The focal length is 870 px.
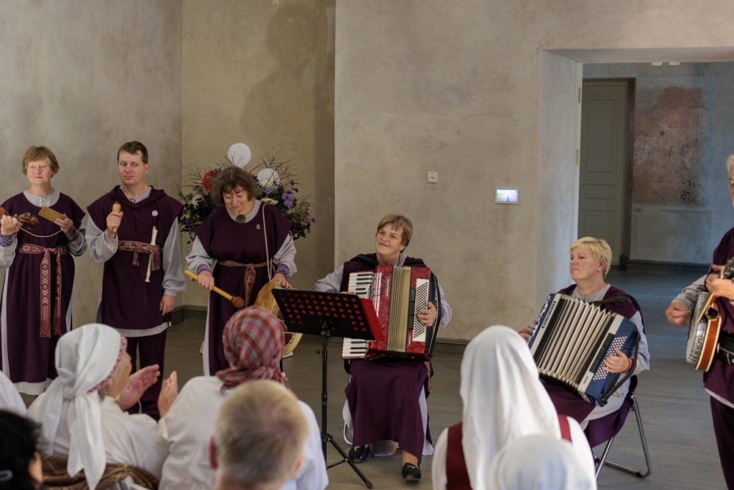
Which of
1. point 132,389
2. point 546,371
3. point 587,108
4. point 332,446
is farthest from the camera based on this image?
point 587,108

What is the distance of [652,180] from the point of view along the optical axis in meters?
11.2

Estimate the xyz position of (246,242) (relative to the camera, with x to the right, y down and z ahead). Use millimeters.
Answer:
(-691, -17, 4986)

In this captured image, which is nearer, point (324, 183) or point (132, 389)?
point (132, 389)

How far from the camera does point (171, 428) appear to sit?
266cm

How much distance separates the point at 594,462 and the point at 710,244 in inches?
294

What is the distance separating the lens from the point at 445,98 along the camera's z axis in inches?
268

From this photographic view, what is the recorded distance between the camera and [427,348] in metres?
4.45

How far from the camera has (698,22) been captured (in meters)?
6.21

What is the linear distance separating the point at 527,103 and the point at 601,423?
3.13 metres

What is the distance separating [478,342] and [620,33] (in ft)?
15.3

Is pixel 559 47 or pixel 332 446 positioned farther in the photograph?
pixel 559 47

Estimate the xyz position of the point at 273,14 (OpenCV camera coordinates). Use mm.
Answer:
(-849, -2090, 7788)

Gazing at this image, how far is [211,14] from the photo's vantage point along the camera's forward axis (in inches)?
311

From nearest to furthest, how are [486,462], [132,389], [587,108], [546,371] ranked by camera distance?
[486,462], [132,389], [546,371], [587,108]

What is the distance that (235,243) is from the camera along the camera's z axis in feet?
16.3

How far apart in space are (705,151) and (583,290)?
7559mm

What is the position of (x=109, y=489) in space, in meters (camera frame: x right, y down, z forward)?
(-0.75, 0.71, 2.52)

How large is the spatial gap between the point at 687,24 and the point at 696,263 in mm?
5556

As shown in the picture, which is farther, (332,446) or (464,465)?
(332,446)

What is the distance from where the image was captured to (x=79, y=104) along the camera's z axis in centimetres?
658

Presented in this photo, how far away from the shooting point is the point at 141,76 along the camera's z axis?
7360 mm

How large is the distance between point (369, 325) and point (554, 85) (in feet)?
12.4
